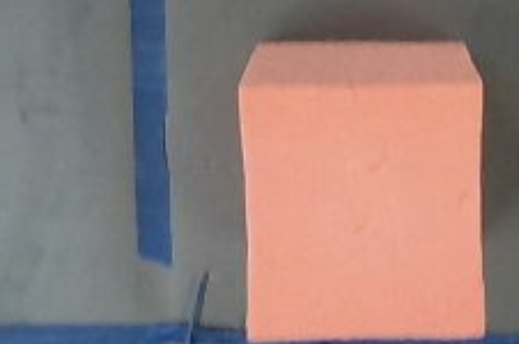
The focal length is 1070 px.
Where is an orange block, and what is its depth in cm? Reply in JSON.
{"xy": [363, 129], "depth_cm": 24.8}
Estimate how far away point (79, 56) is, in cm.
30.5
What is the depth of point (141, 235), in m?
0.313
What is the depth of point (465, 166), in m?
0.250
